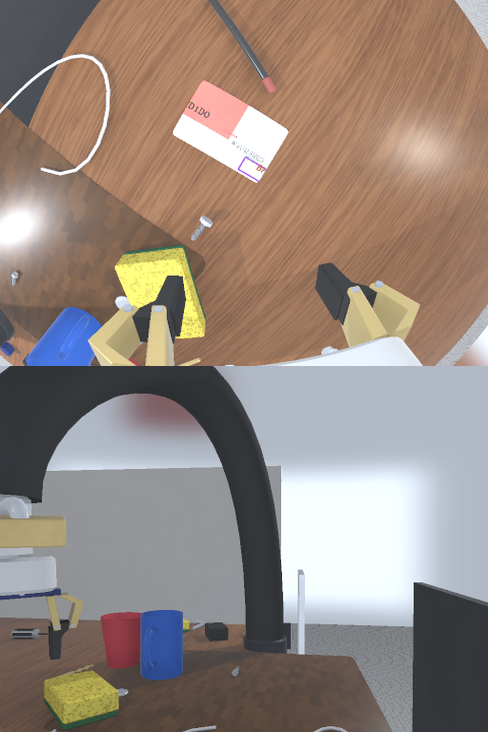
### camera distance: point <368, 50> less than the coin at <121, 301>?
Yes.

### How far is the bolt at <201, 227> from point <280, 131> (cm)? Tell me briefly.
~10.8 centimeters

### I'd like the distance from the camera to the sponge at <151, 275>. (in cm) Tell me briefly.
Looks like 19.0 centimeters.

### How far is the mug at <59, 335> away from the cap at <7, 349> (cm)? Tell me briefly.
Estimated: 30.9 centimeters.

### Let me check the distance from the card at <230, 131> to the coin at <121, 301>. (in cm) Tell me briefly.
They're about 21.8 centimeters apart.

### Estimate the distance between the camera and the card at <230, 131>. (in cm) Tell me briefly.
Approximately 20.2 centimeters.

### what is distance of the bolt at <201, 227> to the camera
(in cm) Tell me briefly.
The bolt at <201, 227> sits about 20.9 centimeters away.

